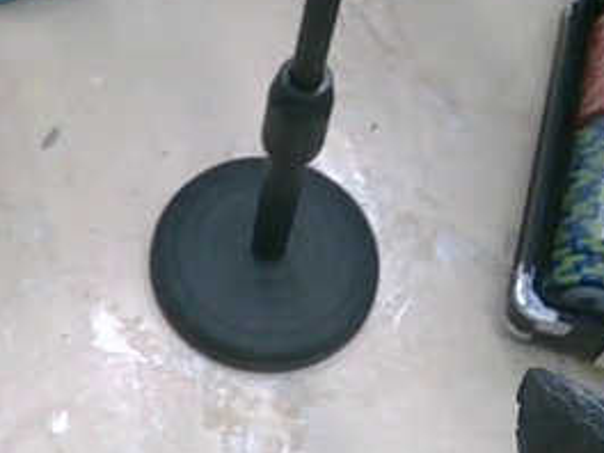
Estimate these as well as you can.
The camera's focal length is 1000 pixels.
the point at [179, 8] z distance from camera: 55.2 centimeters
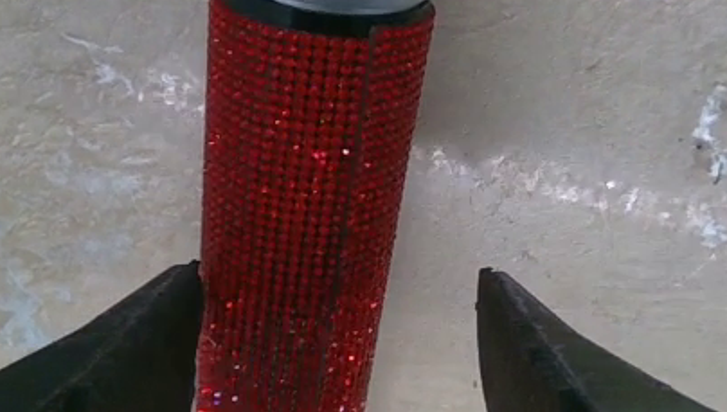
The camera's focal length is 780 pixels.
the point at [493, 344] z distance from camera: 12.4 centimeters
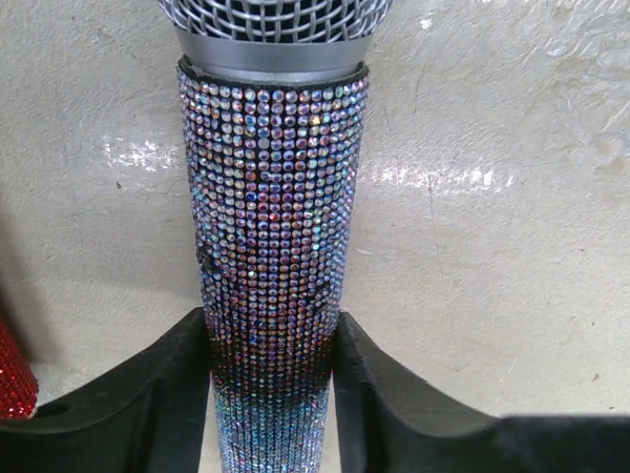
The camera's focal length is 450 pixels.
the point at [131, 280] z distance from camera: 14.9 centimeters
